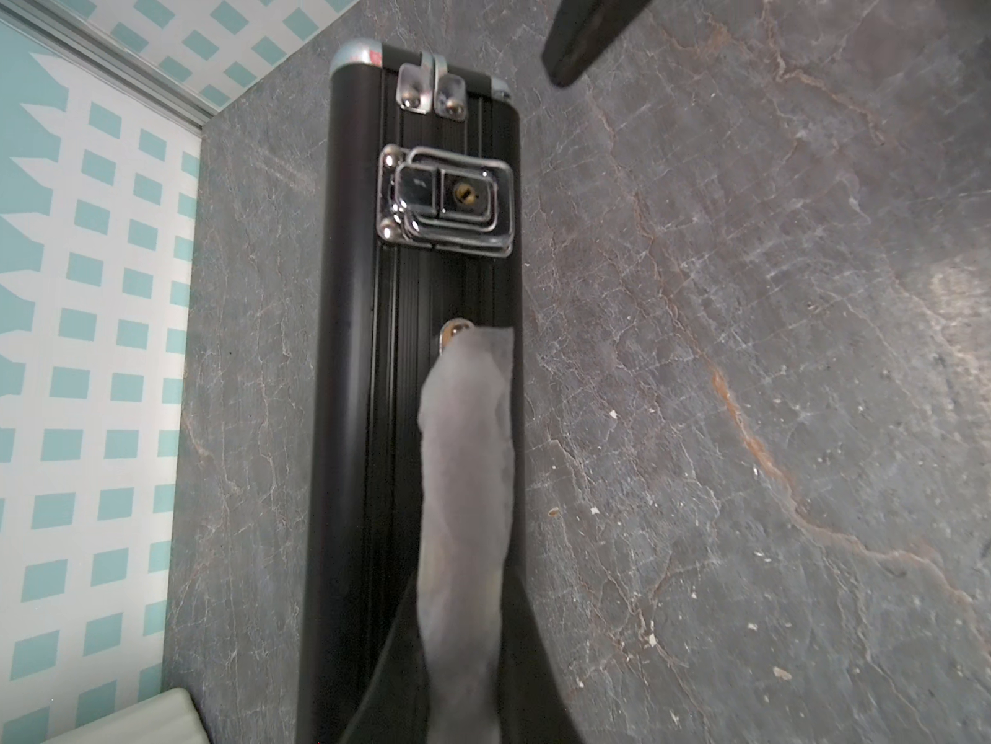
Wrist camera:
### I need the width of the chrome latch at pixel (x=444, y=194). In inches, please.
Approx. 1.1 inches.

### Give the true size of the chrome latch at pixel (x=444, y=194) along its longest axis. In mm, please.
Approx. 42 millimeters.

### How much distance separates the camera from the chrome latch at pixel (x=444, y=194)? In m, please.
Approx. 0.125 meters.

